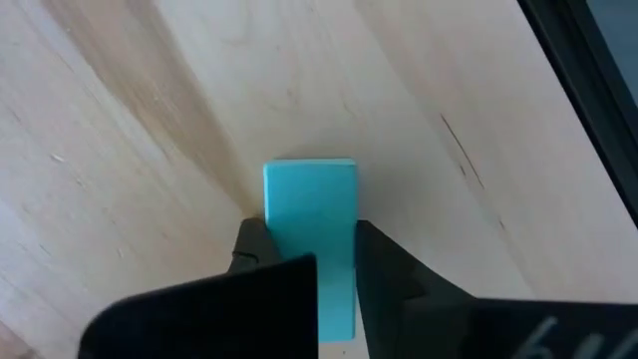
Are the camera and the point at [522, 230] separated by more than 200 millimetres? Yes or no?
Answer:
No.
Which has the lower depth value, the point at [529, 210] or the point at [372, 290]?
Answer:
The point at [372, 290].
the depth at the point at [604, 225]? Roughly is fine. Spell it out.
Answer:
One hundred seventeen millimetres.
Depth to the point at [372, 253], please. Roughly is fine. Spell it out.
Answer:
Seventy-nine millimetres.
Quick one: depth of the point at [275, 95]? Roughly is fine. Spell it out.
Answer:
Ninety-eight millimetres.
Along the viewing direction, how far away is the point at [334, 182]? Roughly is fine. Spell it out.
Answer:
Ninety-four millimetres.
